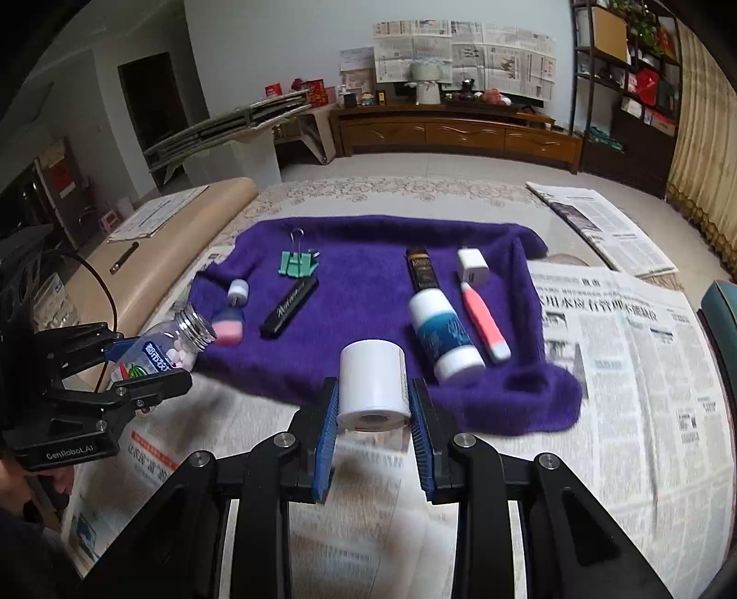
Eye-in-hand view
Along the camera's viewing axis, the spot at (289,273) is 0.311 meters out.
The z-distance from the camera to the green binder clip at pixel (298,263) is 0.305 meters.
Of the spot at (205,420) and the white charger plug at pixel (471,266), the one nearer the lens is the spot at (205,420).
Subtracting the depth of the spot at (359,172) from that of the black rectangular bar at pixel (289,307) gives -1.384 meters.
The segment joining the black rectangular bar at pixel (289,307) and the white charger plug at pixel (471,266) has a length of 0.178 meters.
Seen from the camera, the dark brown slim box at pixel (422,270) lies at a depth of 0.280 meters.
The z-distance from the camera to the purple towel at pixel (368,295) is 0.279 meters.
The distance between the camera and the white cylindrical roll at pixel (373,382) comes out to 0.104 meters.
